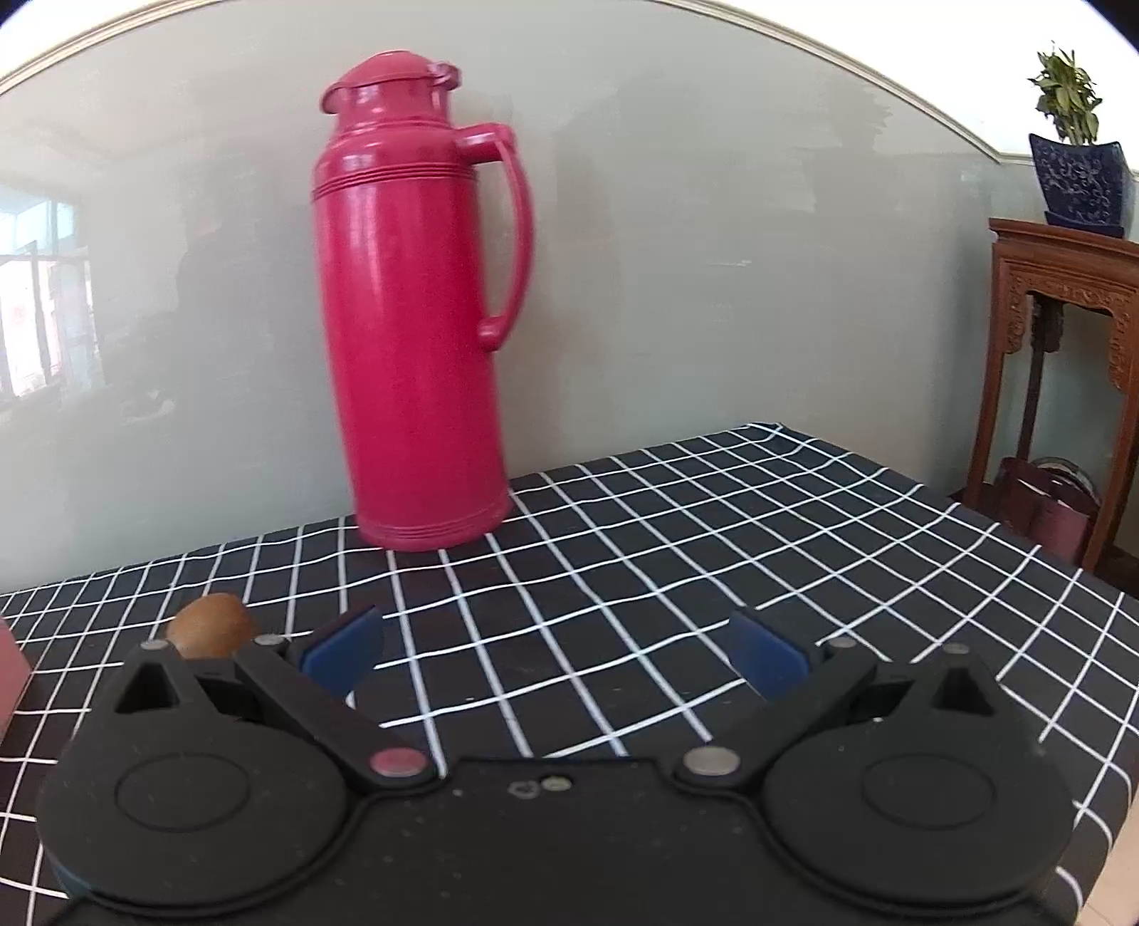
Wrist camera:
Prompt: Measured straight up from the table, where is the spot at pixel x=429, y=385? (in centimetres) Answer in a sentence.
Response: It's 12.2 centimetres up.

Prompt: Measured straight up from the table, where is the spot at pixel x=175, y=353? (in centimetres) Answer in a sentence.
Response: It's 17.7 centimetres up.

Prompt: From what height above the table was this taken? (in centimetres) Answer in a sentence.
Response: It's 19.8 centimetres up.

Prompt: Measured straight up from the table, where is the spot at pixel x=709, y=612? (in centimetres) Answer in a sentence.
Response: It's 0.0 centimetres up.

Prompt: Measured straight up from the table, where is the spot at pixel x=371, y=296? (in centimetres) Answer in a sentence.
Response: It's 19.1 centimetres up.

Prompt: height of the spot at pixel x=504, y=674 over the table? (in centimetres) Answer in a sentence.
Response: Its height is 0.0 centimetres.

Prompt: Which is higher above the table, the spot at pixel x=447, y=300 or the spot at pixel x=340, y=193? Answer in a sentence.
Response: The spot at pixel x=340, y=193 is higher.

